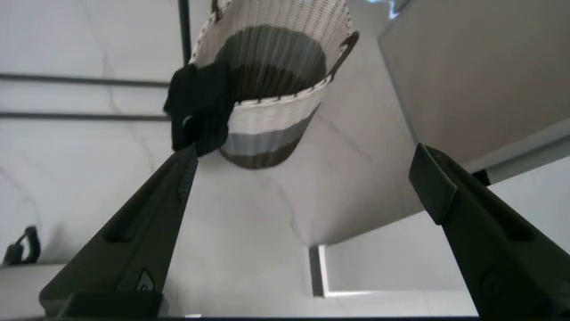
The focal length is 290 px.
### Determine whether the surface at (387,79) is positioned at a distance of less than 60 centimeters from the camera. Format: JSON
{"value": false}

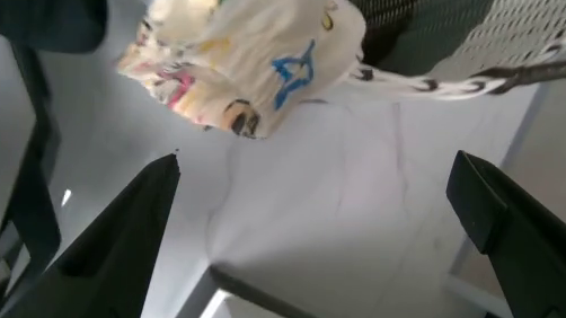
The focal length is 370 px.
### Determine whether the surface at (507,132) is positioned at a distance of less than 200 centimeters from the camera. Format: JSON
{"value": true}

